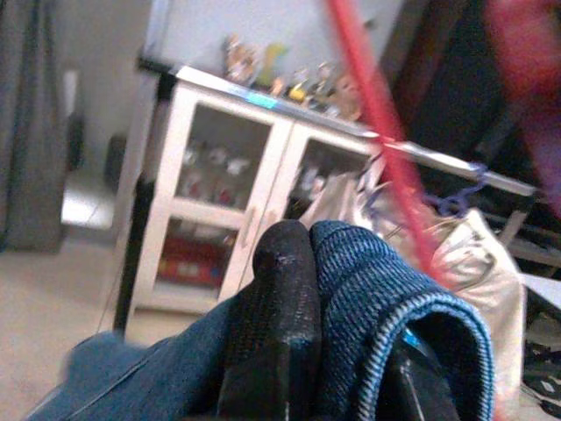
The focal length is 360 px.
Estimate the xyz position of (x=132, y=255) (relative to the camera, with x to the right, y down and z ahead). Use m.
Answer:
(-0.247, 0.073, 0.576)

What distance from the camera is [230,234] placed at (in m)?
1.16

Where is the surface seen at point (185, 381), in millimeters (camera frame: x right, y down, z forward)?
(-23, 39, 81)

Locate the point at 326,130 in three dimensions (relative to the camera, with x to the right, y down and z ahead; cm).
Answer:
(12.5, -24.4, 109.1)

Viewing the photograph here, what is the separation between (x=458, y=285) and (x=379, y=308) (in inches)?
26.07

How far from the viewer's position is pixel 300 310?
0.06 metres

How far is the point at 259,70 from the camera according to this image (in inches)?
50.19

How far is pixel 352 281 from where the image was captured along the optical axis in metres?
0.07

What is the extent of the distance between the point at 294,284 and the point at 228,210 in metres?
1.07

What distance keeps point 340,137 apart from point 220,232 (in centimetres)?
48.9

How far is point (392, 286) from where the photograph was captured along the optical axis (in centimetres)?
6.3

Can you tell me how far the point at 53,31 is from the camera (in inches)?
39.78

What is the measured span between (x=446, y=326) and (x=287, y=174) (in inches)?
41.77

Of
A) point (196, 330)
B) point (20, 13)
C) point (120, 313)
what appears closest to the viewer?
point (196, 330)

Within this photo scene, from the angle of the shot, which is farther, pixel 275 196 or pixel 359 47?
pixel 275 196

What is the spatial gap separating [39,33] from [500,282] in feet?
4.22

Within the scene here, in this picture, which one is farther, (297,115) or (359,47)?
(297,115)

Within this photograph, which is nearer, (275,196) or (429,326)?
(429,326)

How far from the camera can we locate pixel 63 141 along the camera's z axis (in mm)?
1130

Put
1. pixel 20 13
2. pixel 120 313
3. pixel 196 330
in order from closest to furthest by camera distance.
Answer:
pixel 196 330
pixel 120 313
pixel 20 13

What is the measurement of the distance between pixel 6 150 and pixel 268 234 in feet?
4.27

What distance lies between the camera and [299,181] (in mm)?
1238

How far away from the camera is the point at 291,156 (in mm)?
1097
